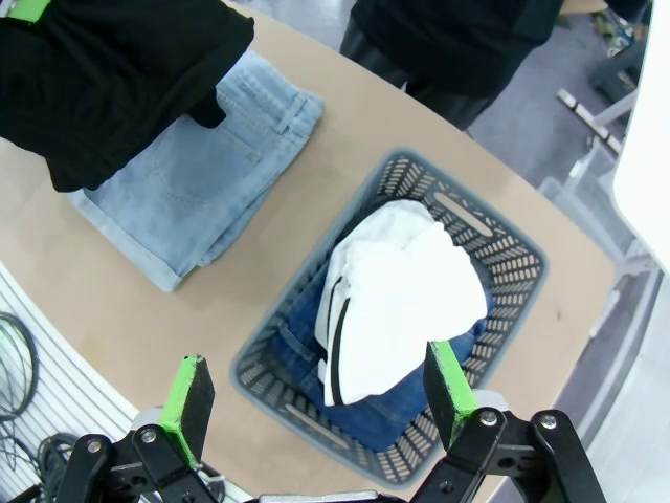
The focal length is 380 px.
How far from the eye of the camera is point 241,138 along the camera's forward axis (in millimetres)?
481

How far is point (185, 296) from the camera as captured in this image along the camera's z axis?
0.474m

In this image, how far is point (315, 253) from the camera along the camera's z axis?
1.196 ft

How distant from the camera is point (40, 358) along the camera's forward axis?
1.885 ft

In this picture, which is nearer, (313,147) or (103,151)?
(103,151)

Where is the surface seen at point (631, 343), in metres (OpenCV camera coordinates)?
(1.433, 0.396, 1.401)

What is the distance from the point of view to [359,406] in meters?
0.407

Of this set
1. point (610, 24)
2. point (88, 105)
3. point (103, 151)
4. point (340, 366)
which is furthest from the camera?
point (610, 24)

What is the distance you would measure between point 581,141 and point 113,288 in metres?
1.990

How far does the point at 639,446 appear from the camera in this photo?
104.3 centimetres

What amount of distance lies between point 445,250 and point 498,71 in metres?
0.430

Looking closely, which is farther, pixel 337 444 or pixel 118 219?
pixel 118 219

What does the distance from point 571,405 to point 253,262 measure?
1.595 meters

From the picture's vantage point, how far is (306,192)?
502 millimetres

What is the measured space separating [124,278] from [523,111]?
5.788 feet

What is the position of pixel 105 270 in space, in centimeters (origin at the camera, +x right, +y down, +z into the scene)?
(-32.4, 1.4, 47.0)

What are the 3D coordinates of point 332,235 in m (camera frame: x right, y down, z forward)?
(-0.002, -0.025, 0.370)

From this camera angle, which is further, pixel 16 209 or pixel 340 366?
pixel 16 209

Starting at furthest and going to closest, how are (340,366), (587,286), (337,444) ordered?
(587,286)
(337,444)
(340,366)

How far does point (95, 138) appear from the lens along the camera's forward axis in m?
0.217

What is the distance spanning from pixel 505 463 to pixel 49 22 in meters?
0.308

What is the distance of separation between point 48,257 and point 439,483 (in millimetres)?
607

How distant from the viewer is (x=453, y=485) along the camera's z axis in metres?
0.076
